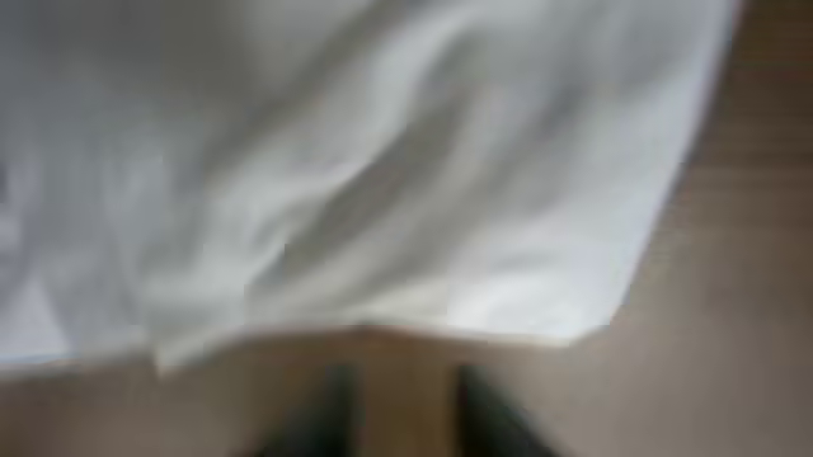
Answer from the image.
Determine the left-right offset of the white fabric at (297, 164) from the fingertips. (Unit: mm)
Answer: left by 41
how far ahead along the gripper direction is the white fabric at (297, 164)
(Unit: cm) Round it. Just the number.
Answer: 8
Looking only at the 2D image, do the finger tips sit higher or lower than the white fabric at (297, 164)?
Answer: lower
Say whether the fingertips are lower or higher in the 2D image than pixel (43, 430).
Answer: higher
